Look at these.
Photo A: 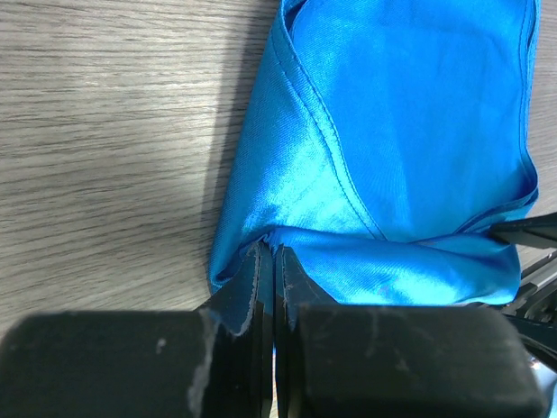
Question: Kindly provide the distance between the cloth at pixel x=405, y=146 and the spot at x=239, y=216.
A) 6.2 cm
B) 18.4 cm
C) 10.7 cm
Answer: C

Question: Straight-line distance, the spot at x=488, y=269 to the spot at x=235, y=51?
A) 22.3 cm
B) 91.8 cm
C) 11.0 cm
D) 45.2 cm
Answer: A

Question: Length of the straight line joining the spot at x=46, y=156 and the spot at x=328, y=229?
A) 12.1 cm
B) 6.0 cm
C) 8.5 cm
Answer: A

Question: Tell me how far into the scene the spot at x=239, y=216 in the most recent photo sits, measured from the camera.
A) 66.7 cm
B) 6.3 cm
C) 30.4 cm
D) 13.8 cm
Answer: D

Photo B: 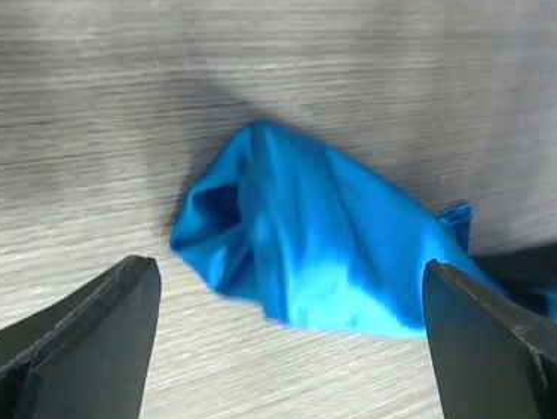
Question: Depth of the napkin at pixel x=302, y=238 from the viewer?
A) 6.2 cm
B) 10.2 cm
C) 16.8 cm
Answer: C

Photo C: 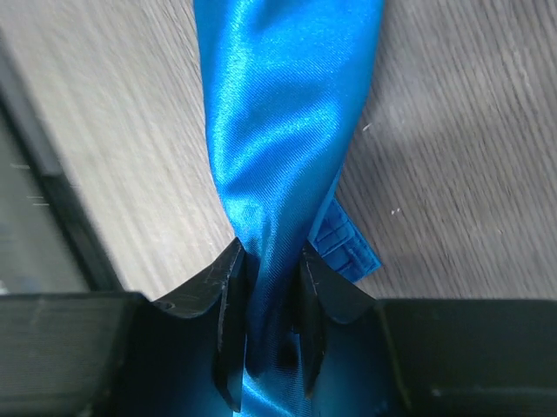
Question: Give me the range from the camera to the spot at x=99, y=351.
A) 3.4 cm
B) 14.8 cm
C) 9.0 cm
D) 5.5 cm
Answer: A

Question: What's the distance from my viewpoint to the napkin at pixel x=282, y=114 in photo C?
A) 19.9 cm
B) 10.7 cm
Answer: B

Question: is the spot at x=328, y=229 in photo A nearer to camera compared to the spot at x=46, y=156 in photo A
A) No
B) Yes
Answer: A

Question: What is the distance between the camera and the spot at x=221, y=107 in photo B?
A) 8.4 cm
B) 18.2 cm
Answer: B

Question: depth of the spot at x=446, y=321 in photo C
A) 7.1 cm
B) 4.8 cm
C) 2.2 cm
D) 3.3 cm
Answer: D

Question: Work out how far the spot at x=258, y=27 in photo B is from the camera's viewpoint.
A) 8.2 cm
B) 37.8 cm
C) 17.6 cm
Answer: C

